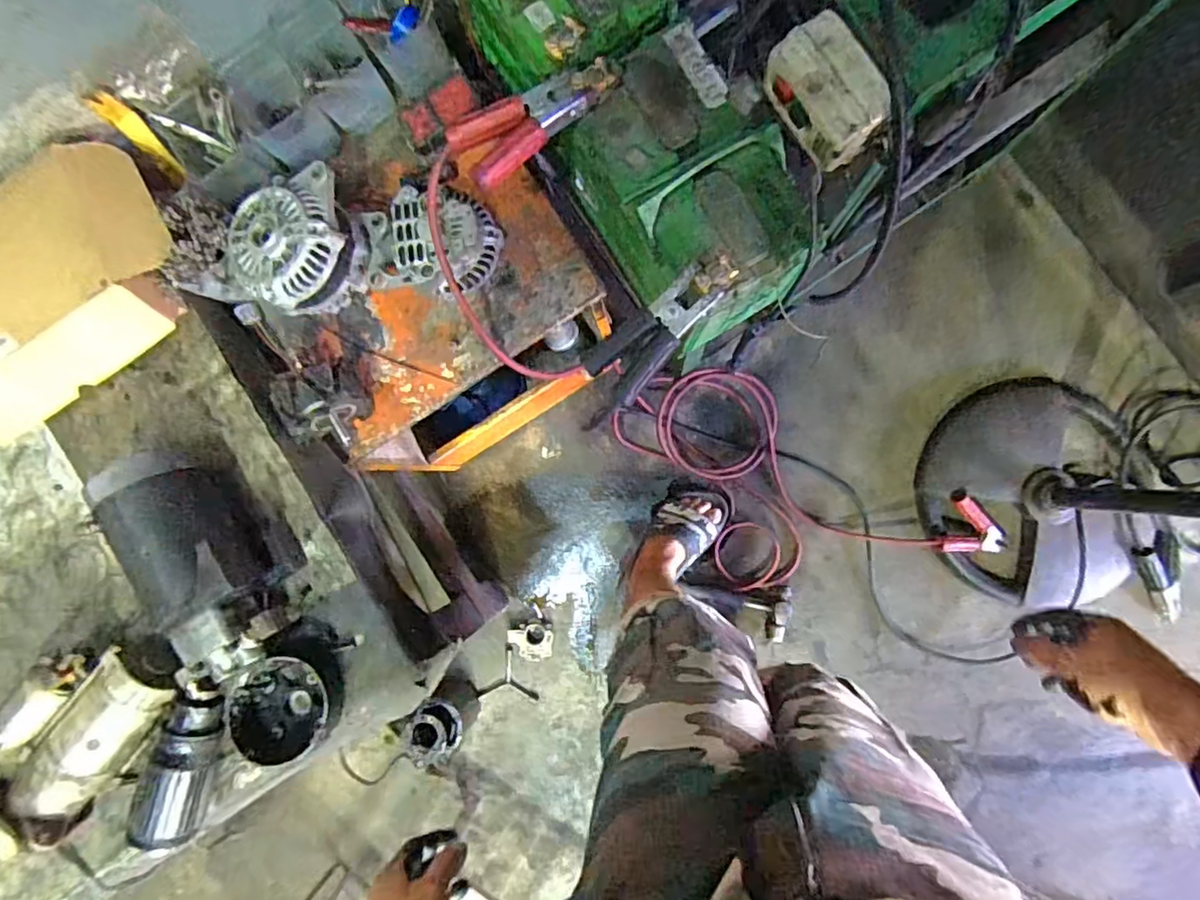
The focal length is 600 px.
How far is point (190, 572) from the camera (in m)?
0.601
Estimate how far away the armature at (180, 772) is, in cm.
67.9
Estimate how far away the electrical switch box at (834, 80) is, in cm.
49.5
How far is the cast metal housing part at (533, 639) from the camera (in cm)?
122.2
